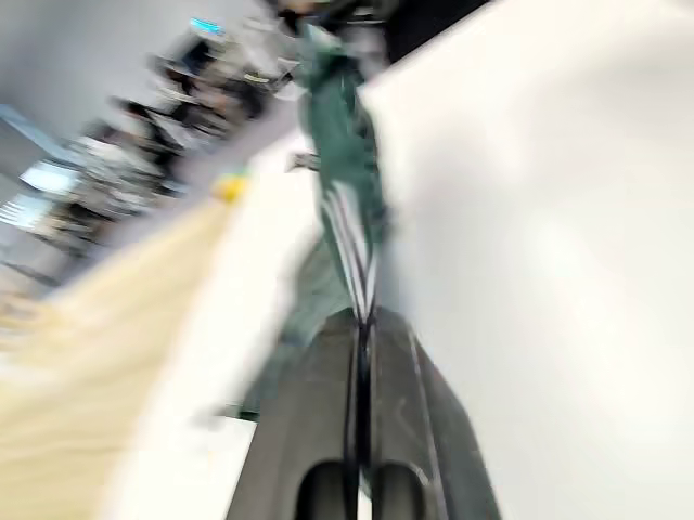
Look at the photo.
Please report the distance between the lens and the pinched cloth near (352,261). I need it in cm.
9.8 centimeters

what depth is pixel (396,403) at
I need it in cm.
6.0 centimeters

I want to know how far pixel (405,333) is from the camera. I need it in cm.
7.7 centimeters

Of pixel (349,282) and pixel (347,397), which is a longer way from the camera?
Pixel (349,282)

Camera-to-pixel (373,391) range? I need it in cm.
6.2 centimeters

